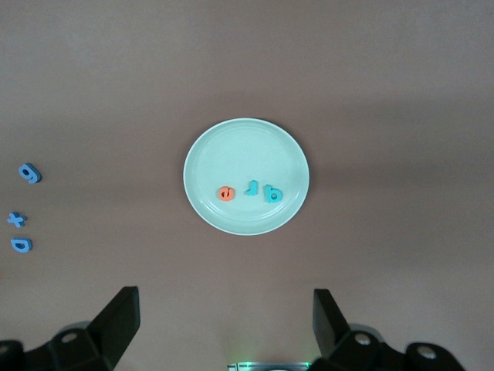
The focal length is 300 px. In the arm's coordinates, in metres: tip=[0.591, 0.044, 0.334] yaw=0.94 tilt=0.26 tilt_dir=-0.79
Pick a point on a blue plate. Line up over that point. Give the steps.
Blue plate: pixel (239, 154)
Where the gripper would land: (248, 148)
Offset right in the picture ≈ -0.014 m
Offset up in the picture ≈ -0.011 m
Picture right, in the arm's axes = (cos(yaw), sin(yaw)) = (cos(0.94), sin(0.94)) = (0.590, 0.808)
Picture up, in the arm's axes = (-sin(yaw), cos(yaw)) = (-0.808, 0.590)
Move = offset right × picture right + offset up × picture up = -0.014 × (0.590, 0.808) + (-0.011) × (-0.808, 0.590) = (0.001, -0.018) m
New position = tip + move = (0.591, 0.044) + (0.001, -0.018) = (0.592, 0.026) m
Length of the move = √(0.001² + (-0.018)²) = 0.018 m
Already lined up (within 0.02 m)? 0.018 < 0.02, so yes
